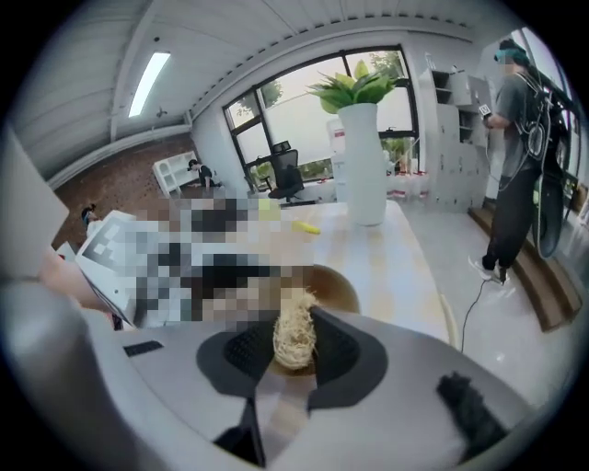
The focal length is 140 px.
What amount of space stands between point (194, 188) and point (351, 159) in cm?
371.7

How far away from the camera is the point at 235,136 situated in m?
2.629

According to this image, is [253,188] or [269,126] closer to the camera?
[269,126]

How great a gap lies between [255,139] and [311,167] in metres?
1.393

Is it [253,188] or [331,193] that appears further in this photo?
[253,188]

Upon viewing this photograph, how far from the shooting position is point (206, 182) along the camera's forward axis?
2.413m

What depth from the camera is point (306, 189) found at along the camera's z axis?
235.6 centimetres

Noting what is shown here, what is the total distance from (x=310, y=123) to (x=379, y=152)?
2637 millimetres

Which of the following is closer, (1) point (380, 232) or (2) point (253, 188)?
(1) point (380, 232)

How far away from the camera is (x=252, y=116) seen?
2243 millimetres

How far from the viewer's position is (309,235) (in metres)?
0.321

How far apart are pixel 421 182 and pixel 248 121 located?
334.7 cm

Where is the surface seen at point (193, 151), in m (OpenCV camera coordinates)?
(-2.650, -2.195, 2.728)

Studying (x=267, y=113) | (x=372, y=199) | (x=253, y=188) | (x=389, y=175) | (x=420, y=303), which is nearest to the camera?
(x=420, y=303)

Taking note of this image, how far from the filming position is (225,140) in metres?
2.523

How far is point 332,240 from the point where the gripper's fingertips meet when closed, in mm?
204

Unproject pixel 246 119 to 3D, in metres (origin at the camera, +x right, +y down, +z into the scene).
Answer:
(-1.081, -2.499, 2.318)

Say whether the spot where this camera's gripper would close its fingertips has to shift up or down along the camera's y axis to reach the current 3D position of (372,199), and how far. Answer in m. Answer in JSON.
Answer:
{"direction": "up", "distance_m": 0.128}

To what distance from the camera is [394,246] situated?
226mm

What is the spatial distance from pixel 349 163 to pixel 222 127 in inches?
140.41

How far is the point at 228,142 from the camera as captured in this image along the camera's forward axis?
8.501 ft

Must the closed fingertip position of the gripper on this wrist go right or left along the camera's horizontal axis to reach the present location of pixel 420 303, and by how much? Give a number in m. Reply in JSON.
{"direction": "right", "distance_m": 0.167}

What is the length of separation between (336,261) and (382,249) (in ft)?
0.289

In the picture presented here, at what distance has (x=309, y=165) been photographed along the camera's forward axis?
8.381ft

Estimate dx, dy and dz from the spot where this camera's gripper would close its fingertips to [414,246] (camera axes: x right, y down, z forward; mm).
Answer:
(219, -35, 100)

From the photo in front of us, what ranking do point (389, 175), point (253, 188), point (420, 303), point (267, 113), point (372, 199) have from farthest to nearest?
1. point (253, 188)
2. point (267, 113)
3. point (389, 175)
4. point (372, 199)
5. point (420, 303)

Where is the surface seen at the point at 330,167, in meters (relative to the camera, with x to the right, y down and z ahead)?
(0.640, -1.316, 2.442)
